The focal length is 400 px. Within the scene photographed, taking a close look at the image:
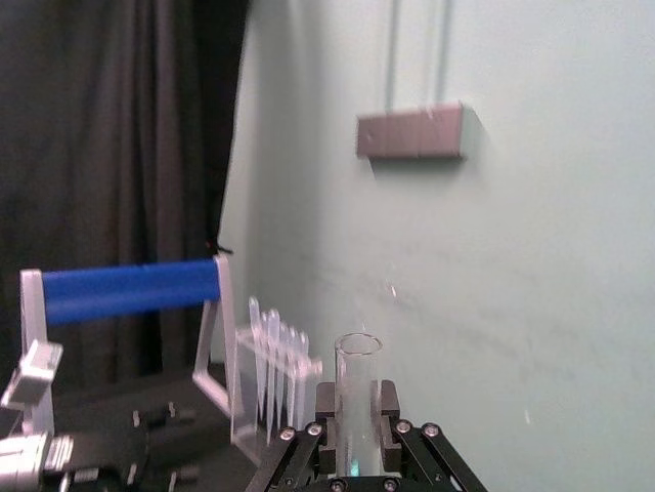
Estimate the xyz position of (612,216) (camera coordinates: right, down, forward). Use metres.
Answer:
(0.399, -0.048, 0.563)

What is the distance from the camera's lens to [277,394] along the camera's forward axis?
61.9 centimetres

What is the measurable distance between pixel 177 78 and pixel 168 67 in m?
0.03

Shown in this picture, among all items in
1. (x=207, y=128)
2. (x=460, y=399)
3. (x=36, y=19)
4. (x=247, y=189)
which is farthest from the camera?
(x=247, y=189)

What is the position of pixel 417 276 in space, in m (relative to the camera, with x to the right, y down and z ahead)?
(0.186, 0.054, 0.853)

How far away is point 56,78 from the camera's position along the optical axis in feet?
3.35

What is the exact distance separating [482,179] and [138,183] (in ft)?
2.82

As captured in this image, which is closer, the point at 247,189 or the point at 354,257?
the point at 354,257

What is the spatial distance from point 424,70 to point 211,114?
74.8 cm

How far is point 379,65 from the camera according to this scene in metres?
0.91

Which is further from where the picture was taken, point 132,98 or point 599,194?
point 132,98

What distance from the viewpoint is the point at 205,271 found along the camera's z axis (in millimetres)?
724

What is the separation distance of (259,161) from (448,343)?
0.90 metres

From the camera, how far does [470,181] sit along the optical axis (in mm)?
743

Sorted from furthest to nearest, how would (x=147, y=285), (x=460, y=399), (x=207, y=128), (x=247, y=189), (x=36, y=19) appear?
(x=247, y=189) > (x=207, y=128) > (x=36, y=19) > (x=460, y=399) > (x=147, y=285)

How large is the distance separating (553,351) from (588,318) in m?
0.08

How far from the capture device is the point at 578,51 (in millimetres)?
589

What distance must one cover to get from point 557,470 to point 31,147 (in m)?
1.34

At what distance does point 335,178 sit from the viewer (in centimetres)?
105.9

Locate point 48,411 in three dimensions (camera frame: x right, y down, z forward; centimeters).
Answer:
(-38.9, 22.3, 55.3)

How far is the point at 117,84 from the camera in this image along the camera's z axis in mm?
1051

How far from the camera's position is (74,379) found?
1158 mm

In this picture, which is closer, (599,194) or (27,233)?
(599,194)
